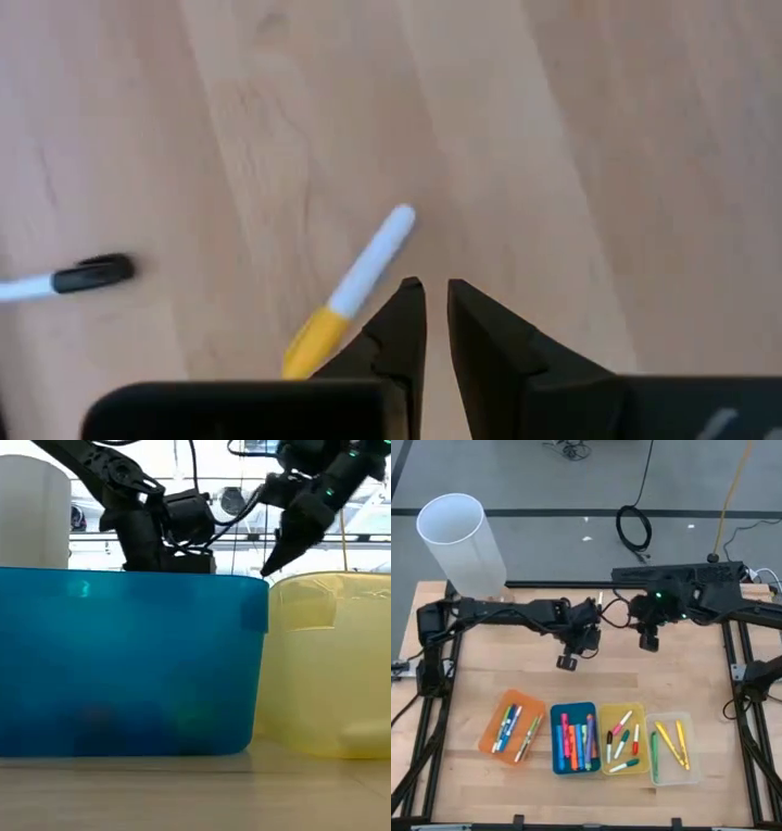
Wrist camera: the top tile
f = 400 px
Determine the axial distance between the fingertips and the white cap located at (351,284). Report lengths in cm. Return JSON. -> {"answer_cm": 5.1}
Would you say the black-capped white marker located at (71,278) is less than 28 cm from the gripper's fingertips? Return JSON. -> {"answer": true}
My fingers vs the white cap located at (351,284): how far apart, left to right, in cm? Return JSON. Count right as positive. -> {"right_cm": -2.8}
